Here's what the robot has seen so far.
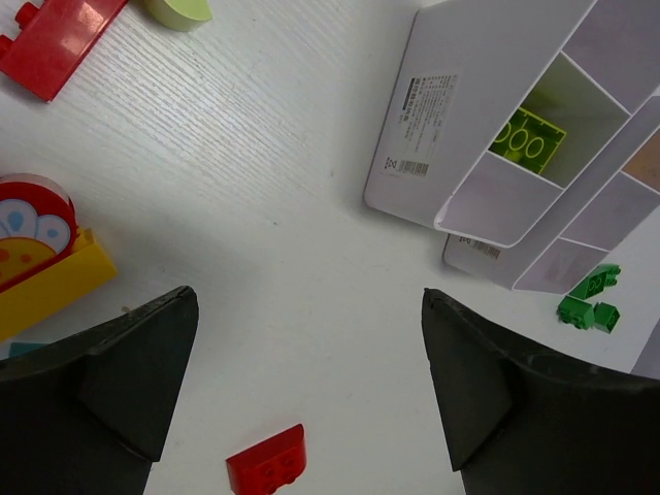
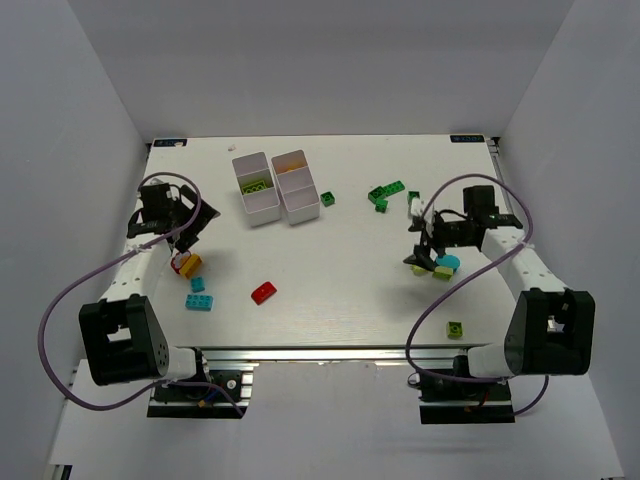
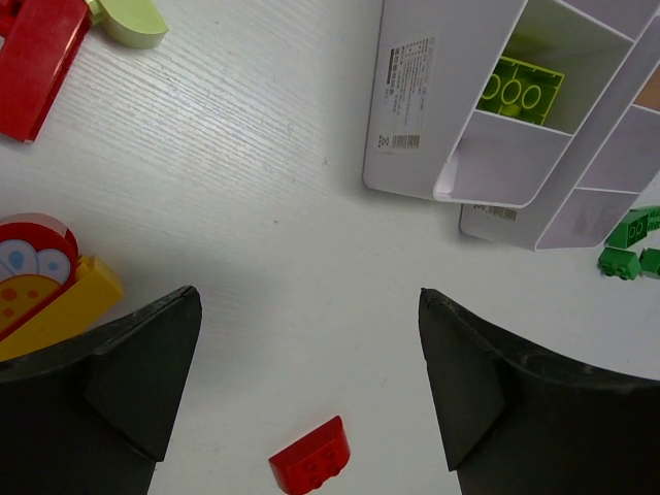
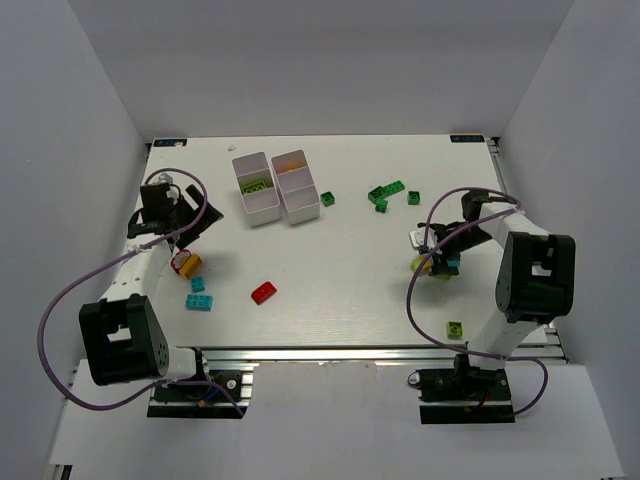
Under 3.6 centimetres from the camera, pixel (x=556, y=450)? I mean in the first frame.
Nope.
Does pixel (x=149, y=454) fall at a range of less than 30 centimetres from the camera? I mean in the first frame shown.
Yep.
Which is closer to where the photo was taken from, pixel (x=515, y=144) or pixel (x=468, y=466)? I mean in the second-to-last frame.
It looks like pixel (x=468, y=466) is nearer.
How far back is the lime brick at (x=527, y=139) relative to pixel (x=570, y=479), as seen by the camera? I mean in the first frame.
Depth difference is 17.9 centimetres.
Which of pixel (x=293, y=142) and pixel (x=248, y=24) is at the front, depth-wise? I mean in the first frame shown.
Pixel (x=248, y=24).
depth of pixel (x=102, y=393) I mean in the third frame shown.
That's 8.4 centimetres.
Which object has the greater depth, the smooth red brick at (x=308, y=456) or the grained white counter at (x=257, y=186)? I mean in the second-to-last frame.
The smooth red brick is deeper.
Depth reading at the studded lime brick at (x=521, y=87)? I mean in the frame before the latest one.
22.5 centimetres.
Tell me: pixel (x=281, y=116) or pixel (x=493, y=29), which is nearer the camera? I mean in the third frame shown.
Pixel (x=493, y=29), it seems.
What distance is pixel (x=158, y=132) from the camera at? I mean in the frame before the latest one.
The camera is 21.8 centimetres from pixel (x=158, y=132).
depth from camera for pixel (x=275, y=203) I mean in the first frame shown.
It's roughly 26.0 centimetres from the lens.
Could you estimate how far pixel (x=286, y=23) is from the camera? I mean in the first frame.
23.2 centimetres, roughly.
